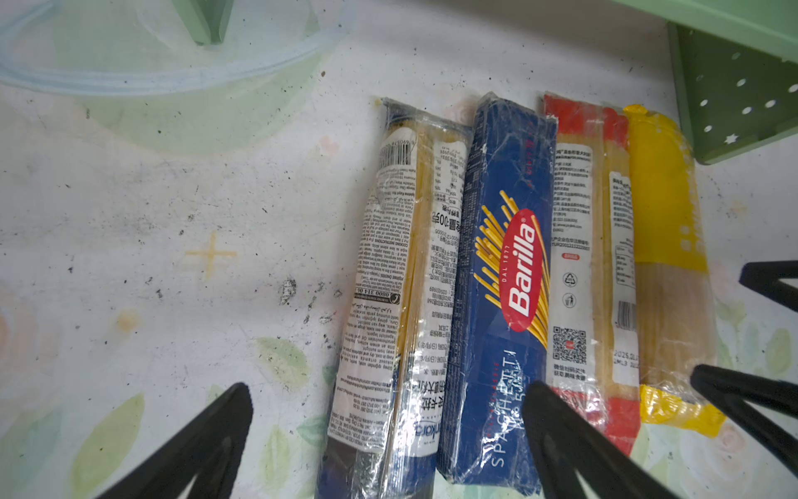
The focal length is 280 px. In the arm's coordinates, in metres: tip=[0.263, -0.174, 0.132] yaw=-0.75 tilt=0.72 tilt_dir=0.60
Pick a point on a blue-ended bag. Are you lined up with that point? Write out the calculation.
Blue-ended bag: pixel (401, 280)
Spot straight below the gripper: (360, 359)
Offset right in the image: about 0.026 m
Offset up in the image: about 0.048 m
Image right, in the arm's axes = (cos(yaw), sin(yaw)) = (cos(-0.75), sin(-0.75)) = (0.732, -0.682)
Image up, in the arm's axes = (-sin(yaw), cos(yaw)) = (0.682, 0.732)
Move = offset right * image right + offset up * image up = 0.026 * (0.732, -0.682) + 0.048 * (0.682, 0.732) = (0.052, 0.017) m
New position = tip + move = (0.263, -0.174) + (0.052, 0.017) = (0.315, -0.157) m
Distance to move = sqrt(0.052^2 + 0.017^2) = 0.055 m
Lined up (within 0.02 m)? 0.055 >= 0.02, so no
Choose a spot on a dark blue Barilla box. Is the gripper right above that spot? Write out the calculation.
Dark blue Barilla box: pixel (509, 268)
Spot straight below the gripper: (360, 359)
Offset right in the image: about 0.105 m
Offset up in the image: about 0.056 m
Image right, in the arm's axes = (cos(yaw), sin(yaw)) = (cos(-0.75), sin(-0.75)) = (0.732, -0.682)
Image up, in the arm's axes = (-sin(yaw), cos(yaw)) = (0.682, 0.732)
Move = offset right * image right + offset up * image up = 0.105 * (0.732, -0.682) + 0.056 * (0.682, 0.732) = (0.115, -0.031) m
New position = tip + move = (0.263, -0.174) + (0.115, -0.031) = (0.378, -0.205) m
Distance to move = sqrt(0.115^2 + (-0.031)^2) = 0.119 m
Lined up (within 0.02 m)? 0.119 >= 0.02, so no
